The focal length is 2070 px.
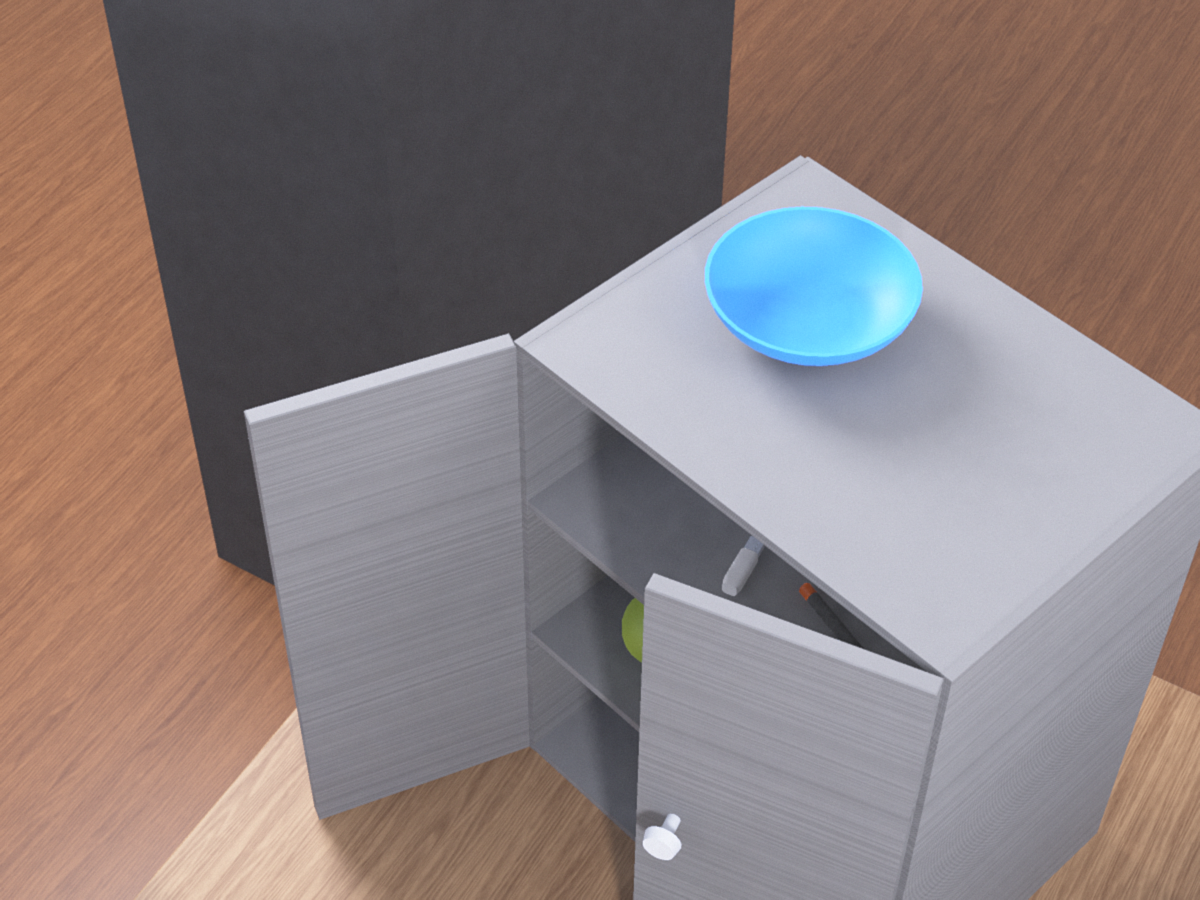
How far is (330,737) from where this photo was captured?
1685 mm

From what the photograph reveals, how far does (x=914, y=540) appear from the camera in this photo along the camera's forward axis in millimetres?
1329

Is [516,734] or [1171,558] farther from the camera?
[516,734]

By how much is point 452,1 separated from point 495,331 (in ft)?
1.797

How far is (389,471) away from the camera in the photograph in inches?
58.41

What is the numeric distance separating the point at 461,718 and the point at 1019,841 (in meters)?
0.470

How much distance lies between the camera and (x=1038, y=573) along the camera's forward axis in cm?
131.1

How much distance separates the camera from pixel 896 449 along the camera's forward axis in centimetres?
138.1

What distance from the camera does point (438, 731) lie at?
5.712 ft

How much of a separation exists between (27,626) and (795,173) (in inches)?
69.77

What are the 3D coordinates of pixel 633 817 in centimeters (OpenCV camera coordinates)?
(2.9, 31.3, 176.0)

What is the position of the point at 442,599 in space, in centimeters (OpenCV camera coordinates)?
(-12.3, 11.7, 161.5)

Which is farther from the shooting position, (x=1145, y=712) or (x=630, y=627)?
(x=1145, y=712)

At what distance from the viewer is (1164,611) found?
1.513m

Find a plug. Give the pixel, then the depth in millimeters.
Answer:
(742, 567), 1505 millimeters

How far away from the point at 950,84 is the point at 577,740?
2317mm

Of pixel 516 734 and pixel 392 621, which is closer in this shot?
pixel 392 621

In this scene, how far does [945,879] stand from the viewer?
4.919 feet
